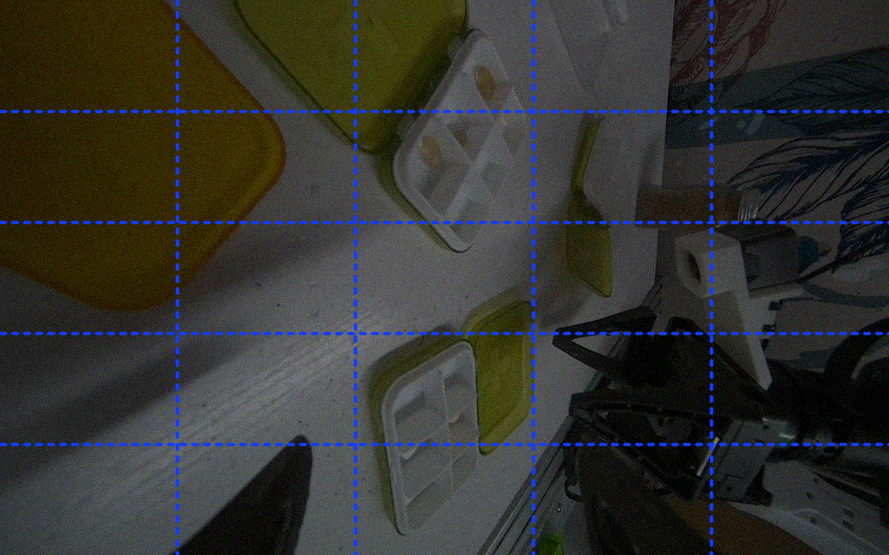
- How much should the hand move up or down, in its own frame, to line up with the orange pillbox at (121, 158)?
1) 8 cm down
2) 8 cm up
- 2
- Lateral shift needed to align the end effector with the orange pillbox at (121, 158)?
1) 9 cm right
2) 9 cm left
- 2
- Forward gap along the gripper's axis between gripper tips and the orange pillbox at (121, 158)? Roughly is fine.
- 3 cm
